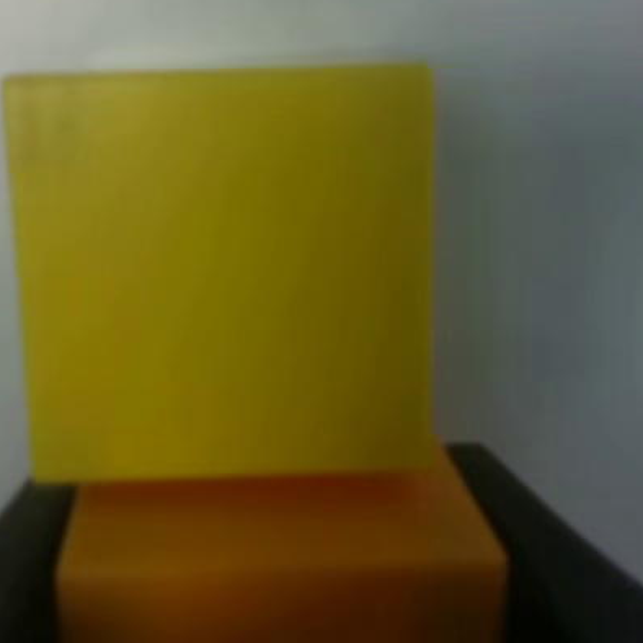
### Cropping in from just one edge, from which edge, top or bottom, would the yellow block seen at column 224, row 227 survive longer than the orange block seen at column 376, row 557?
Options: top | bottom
bottom

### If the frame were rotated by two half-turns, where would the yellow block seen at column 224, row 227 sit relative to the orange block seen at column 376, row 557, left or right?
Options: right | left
left

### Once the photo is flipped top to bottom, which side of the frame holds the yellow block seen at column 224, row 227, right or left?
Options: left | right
left

